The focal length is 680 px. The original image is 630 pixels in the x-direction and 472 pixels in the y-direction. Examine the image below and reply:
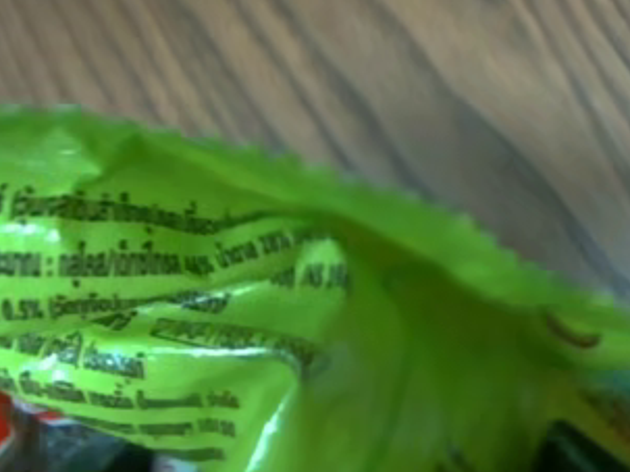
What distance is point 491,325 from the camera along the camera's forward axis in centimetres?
8.2

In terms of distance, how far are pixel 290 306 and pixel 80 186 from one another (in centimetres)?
2.4

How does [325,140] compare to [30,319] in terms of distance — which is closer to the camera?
[30,319]

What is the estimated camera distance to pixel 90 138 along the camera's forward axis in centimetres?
6.7

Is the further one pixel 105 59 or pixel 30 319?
pixel 105 59

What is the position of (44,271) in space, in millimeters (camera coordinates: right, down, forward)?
(-26, 3, 66)

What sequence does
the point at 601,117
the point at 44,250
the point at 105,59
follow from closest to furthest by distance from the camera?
1. the point at 44,250
2. the point at 601,117
3. the point at 105,59

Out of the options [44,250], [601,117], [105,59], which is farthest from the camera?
[105,59]

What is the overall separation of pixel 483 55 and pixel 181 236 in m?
0.08

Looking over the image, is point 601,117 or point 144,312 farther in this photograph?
point 601,117

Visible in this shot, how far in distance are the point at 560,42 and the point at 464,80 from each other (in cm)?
1.9

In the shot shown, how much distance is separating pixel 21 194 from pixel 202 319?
2.1 centimetres

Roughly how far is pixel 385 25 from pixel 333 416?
0.09 metres

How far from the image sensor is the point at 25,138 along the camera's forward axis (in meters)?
0.07

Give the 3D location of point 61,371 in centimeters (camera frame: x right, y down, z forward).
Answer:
(-2.6, 1.4, 7.0)

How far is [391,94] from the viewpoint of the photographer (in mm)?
130

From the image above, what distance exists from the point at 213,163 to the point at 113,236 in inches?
0.50

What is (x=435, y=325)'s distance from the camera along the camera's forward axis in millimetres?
78

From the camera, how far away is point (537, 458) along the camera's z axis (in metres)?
0.09

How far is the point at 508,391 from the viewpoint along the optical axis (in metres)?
0.09

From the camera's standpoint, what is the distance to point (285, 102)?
135mm

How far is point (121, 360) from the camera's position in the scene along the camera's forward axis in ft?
0.23

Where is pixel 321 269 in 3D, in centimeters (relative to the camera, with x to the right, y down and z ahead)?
(0.1, 0.3, 7.0)
